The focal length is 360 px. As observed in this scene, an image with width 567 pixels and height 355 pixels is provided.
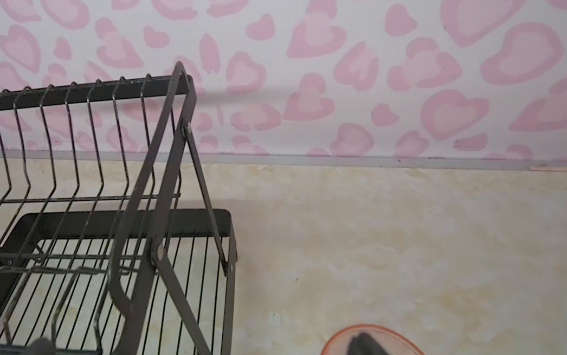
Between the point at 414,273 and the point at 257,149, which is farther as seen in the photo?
the point at 257,149

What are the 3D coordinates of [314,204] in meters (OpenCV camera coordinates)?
(0.034, 0.032, 0.506)

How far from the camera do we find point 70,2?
0.429 meters

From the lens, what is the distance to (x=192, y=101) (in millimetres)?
270

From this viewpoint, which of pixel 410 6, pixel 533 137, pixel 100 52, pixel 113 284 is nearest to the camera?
pixel 113 284

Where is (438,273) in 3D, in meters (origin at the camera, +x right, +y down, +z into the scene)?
(0.155, 0.093, 0.444)

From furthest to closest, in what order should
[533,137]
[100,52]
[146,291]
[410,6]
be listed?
[533,137], [100,52], [410,6], [146,291]

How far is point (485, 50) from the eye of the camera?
46.5 cm

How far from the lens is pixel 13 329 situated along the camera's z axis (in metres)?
0.386

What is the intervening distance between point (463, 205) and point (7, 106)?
1.684 feet

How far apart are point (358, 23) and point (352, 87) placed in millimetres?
81

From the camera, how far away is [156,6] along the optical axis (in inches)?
17.09

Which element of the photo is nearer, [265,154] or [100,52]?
[100,52]

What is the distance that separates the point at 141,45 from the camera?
18.53 inches

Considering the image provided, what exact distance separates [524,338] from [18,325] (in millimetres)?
526

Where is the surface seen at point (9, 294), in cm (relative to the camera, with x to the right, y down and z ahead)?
(-33.7, 13.8, 39.4)

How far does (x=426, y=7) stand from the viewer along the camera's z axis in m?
0.433

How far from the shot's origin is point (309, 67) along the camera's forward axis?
48.8 centimetres

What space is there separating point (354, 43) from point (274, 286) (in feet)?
0.939

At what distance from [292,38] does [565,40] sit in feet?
0.917

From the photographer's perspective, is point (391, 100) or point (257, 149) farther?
point (257, 149)

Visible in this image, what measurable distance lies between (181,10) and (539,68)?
417 millimetres

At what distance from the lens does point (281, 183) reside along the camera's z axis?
53.0cm
